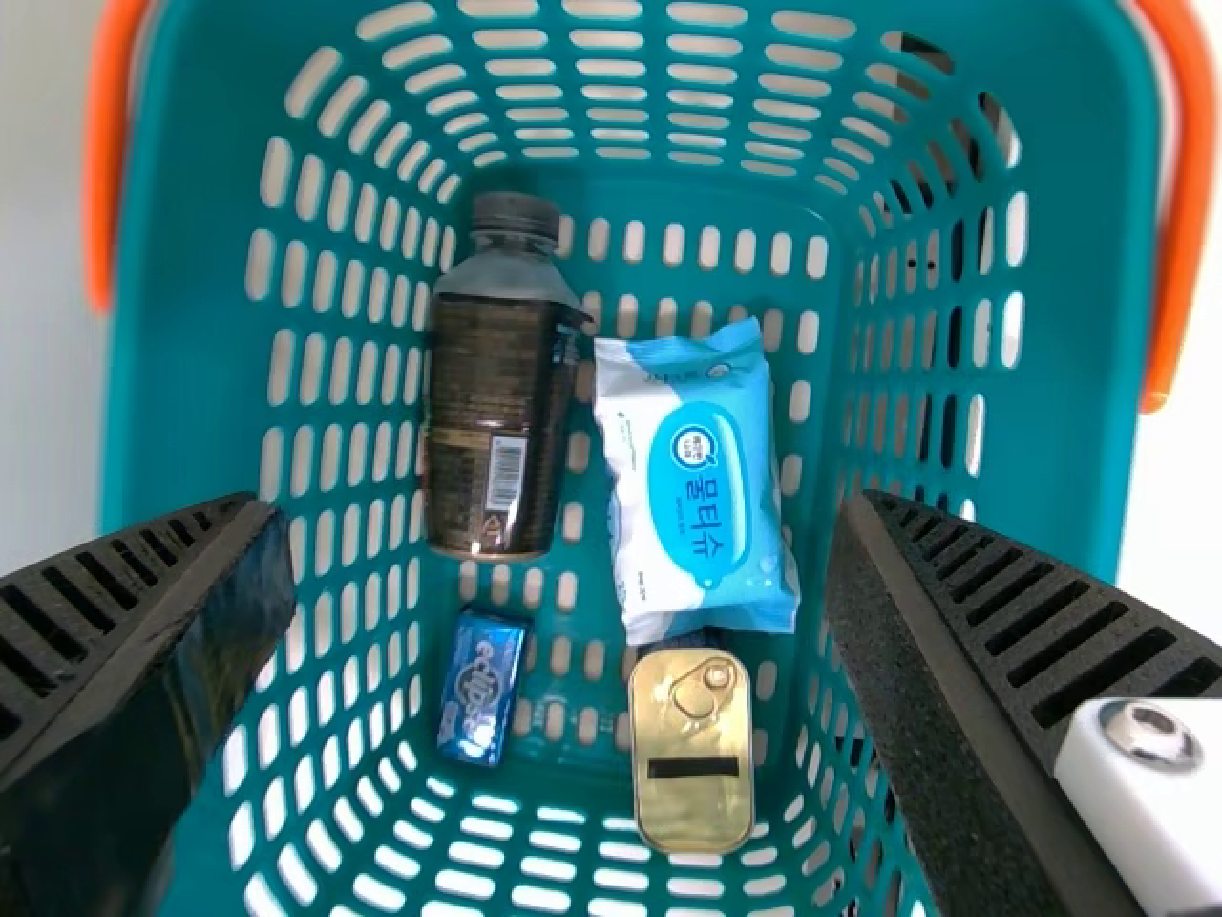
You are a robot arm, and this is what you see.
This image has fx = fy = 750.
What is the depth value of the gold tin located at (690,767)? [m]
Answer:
0.350 metres
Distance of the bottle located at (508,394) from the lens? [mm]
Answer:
322 millimetres
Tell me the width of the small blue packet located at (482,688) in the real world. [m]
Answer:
0.035 metres
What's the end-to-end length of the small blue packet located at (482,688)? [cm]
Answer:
7.6 centimetres
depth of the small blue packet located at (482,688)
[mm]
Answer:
382 millimetres
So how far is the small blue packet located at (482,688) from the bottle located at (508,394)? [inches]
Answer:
6.3 inches
